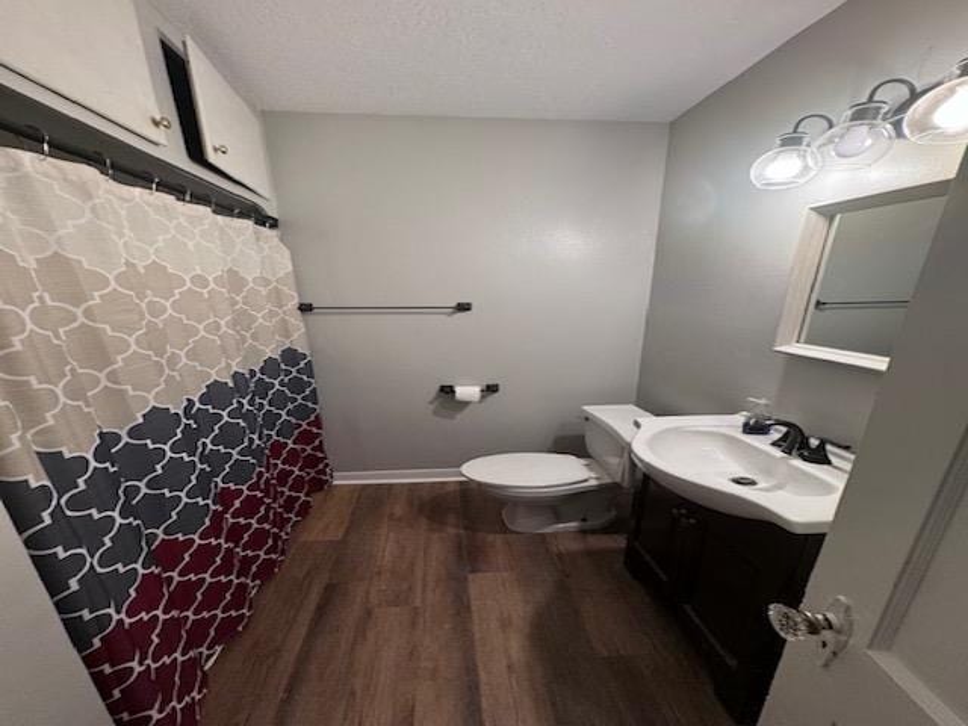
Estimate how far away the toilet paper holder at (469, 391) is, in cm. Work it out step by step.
Edge pixels: (437, 392), (498, 391)
Actual size ~ 38.6 cm
Size in the image = sqrt((498 - 437)**2 + (392 - 391)**2) = 61 px
Focal length ~ 340 px
Distance from the camera = focal length * actual size / size in the image = 340 * 38.6 / 61 = 215.1 cm
